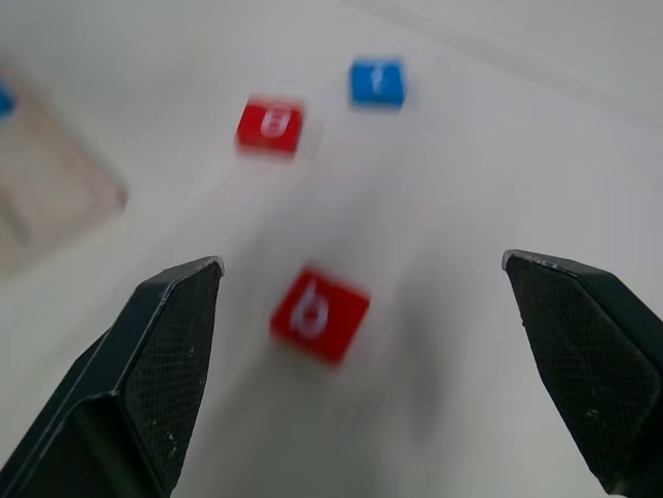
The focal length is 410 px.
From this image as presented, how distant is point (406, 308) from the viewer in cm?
16.5

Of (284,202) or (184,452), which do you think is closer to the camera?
(184,452)

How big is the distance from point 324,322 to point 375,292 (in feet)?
0.086

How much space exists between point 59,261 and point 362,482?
5.89 inches

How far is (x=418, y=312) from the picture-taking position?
0.537 feet

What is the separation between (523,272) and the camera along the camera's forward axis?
0.310 ft

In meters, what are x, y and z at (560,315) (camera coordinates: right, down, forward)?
(0.046, 0.013, 0.079)

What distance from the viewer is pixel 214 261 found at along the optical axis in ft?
0.328

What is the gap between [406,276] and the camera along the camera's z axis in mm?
173

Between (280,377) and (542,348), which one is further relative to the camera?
(280,377)

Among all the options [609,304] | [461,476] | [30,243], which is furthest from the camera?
[30,243]

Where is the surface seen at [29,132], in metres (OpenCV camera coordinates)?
(-0.154, -0.061, 0.210)

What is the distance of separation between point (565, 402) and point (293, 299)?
102 mm

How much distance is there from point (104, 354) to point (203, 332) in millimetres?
29

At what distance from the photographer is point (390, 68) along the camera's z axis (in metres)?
0.241

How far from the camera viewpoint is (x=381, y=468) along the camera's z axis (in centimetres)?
13.3

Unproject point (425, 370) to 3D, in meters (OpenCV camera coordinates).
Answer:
(0.037, 0.045, 0.151)

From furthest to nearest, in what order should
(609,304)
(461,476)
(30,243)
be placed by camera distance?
(30,243)
(461,476)
(609,304)

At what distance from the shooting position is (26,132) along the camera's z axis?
0.689 feet

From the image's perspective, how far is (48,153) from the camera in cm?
20.4

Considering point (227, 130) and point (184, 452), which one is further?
point (227, 130)

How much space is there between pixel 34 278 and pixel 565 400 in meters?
0.191
